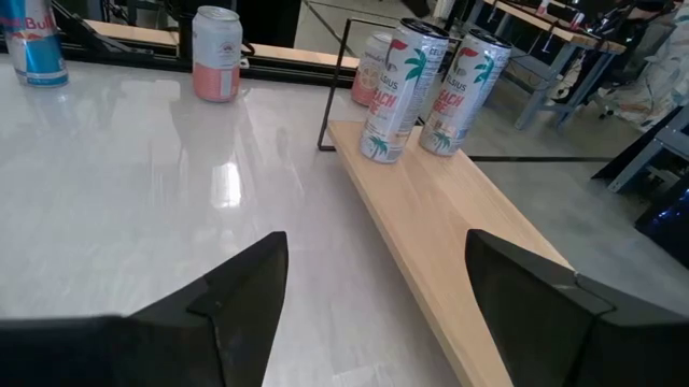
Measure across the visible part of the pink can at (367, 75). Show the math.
Physical size ≈ 12.9 cm
Edge pixels: (359, 105), (380, 31)
Size in pixels = sqrt((380 - 359)^2 + (105 - 31)^2) = 77 px
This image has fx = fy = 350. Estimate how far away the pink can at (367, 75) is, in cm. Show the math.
Depth = focal length * physical size / size in pixels = 350 * 12.9 / 77 = 58.6 cm
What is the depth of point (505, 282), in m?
0.084
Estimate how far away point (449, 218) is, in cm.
38.0
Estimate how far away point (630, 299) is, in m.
0.064
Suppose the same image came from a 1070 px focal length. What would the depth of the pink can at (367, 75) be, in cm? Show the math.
Depth = focal length * physical size / size in pixels = 1070 * 12.9 / 77 = 179.3 cm
